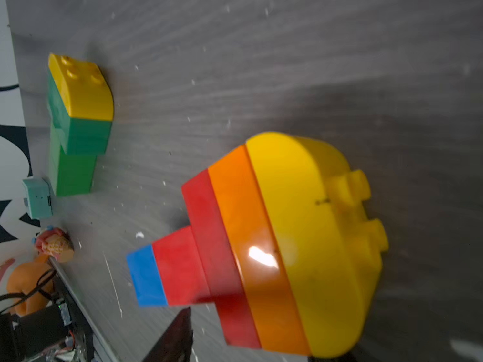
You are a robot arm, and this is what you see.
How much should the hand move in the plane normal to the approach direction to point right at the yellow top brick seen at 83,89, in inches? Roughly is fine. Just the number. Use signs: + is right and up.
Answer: [-5, 3]
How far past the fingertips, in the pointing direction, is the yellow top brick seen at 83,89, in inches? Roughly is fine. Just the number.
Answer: 5
